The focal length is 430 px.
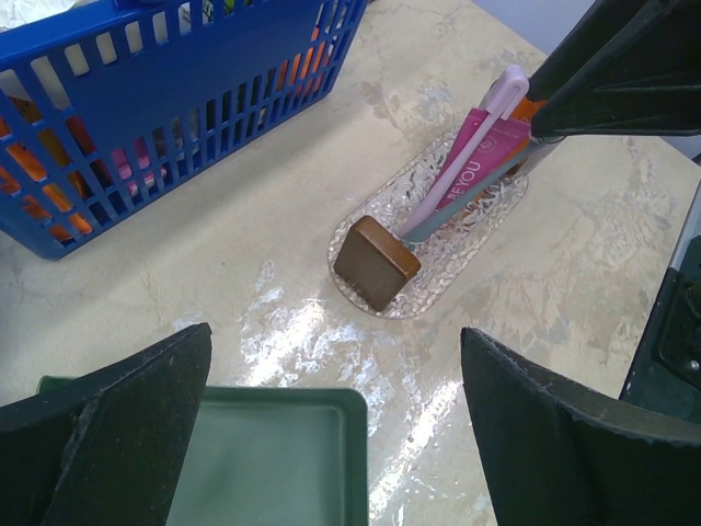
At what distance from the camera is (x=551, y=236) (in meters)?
0.474

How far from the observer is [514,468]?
9.9cm

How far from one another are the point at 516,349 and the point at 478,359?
11.90 inches

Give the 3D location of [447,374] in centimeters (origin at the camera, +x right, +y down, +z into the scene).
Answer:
(7.9, 9.5, 37.5)

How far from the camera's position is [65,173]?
26.6cm

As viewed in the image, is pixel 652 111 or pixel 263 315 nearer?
pixel 652 111

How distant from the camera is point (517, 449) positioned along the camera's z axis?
9.8 cm

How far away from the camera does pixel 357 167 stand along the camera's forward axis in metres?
0.449

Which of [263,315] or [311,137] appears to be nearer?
[263,315]

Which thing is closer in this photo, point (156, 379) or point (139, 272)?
point (156, 379)

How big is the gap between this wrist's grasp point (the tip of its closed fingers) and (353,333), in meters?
0.225

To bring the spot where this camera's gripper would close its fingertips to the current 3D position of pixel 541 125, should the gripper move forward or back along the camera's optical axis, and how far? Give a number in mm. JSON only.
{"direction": "forward", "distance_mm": 88}

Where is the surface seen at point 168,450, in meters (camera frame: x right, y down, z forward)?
(-0.051, 0.049, 0.113)

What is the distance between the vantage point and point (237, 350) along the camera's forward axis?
0.341 m

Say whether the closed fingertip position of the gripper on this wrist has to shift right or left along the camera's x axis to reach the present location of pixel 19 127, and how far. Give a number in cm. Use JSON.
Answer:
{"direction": "left", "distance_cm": 16.6}

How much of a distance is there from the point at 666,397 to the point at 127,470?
0.486 meters

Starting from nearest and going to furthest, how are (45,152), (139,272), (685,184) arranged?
(45,152) → (139,272) → (685,184)

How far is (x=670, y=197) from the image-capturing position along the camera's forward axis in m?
0.555

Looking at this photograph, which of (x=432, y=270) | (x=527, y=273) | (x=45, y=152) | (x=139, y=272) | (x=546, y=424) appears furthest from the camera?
(x=527, y=273)

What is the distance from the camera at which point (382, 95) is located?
504mm

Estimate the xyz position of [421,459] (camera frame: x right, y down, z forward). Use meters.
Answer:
(0.051, 0.154, 0.339)

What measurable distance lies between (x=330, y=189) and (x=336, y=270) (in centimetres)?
9.4

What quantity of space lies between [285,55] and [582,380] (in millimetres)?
398

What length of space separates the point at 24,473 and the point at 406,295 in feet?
1.137

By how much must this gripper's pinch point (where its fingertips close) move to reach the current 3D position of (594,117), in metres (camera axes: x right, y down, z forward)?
(0.134, -0.103, 0.077)

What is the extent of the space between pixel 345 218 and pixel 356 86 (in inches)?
7.35

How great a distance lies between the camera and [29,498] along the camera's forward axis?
65 millimetres
